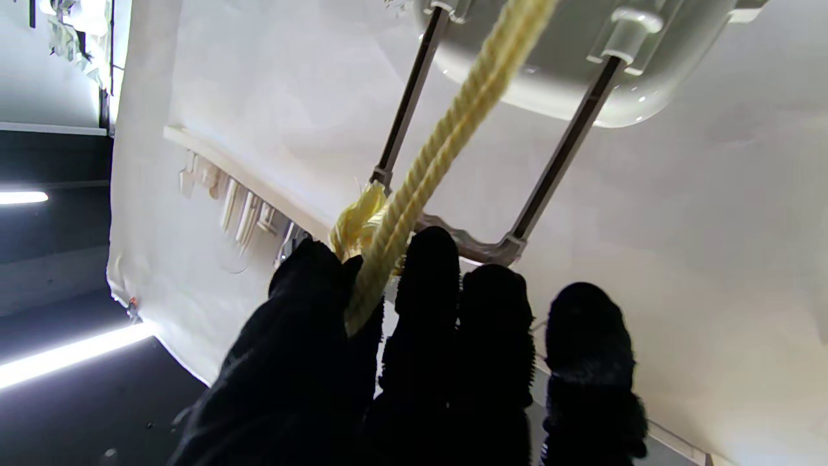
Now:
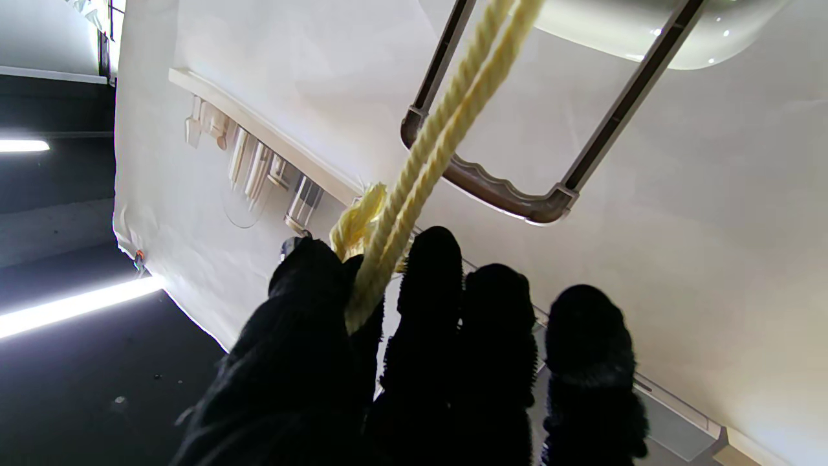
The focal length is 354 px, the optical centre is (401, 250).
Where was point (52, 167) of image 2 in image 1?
[49, 217]
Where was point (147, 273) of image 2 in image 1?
[140, 320]
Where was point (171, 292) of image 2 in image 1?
[163, 339]
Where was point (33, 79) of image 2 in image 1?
[35, 133]
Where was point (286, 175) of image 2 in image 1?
[274, 221]
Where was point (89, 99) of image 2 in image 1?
[88, 151]
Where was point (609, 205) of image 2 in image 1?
[576, 241]
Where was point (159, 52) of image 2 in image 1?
[154, 111]
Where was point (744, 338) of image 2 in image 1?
[716, 364]
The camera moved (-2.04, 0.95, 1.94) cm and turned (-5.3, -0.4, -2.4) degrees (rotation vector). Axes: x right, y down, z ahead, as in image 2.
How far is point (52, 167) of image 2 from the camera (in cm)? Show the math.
In image 1: (49, 217)
Lens distortion: small
Corrected for the turn = (49, 217) rotated by (5.3, 0.4, 2.4) degrees = (51, 169)
Shift in y = 169 - 167 = 2 px, too small to triangulate
Estimated depth ≈ 241.5 cm
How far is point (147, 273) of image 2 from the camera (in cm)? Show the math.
In image 1: (140, 320)
Lens distortion: small
Corrected for the turn = (140, 320) rotated by (5.3, 0.4, 2.4) degrees = (145, 276)
Shift in y = 276 - 273 = 3 px, too small to triangulate
Estimated depth ≈ 86.4 cm
